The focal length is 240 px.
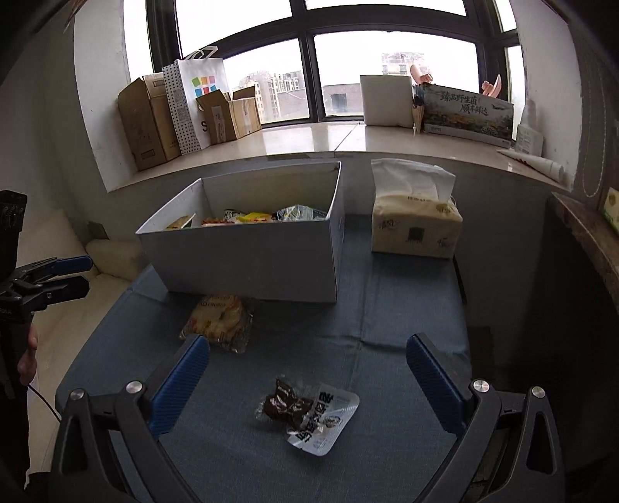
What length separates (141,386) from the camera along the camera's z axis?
2.43 inches

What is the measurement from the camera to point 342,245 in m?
0.39

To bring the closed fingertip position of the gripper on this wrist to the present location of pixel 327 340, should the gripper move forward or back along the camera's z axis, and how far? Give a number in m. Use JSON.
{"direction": "forward", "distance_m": 0.131}

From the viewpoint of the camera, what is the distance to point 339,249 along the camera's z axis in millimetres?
335

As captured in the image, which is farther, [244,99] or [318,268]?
[244,99]

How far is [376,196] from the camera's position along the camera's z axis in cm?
33.9

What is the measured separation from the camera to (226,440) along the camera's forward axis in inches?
7.09

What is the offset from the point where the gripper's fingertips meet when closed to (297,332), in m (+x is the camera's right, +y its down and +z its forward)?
(-0.010, 0.040, 0.145)

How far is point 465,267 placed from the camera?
0.46m

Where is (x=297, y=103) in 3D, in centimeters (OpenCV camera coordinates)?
(-3.4, -70.7, 84.4)

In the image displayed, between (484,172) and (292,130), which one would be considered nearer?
(484,172)

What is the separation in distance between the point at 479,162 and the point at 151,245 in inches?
22.94

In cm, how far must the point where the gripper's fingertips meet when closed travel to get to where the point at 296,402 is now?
11.0

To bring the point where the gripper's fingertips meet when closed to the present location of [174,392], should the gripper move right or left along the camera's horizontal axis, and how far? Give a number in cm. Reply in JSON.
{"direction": "left", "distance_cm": 5.0}

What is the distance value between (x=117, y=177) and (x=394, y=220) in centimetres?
105.2

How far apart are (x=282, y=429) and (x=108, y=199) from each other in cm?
106.1

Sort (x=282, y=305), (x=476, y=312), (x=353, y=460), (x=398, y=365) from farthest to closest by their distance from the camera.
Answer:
(x=476, y=312)
(x=282, y=305)
(x=398, y=365)
(x=353, y=460)

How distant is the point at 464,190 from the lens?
361 mm

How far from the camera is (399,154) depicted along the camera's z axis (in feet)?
1.22

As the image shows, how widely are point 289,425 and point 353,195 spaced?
0.41 meters

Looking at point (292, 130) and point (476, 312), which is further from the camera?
point (292, 130)

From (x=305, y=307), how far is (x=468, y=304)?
49.2cm

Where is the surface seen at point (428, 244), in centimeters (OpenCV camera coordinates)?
(18.4, -3.5, 32.1)

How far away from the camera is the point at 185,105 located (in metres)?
0.64

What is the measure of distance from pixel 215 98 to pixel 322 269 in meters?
0.80

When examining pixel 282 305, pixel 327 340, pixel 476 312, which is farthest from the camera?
pixel 476 312

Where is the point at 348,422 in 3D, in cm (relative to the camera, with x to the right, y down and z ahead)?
(4.0, 14.4, 18.5)
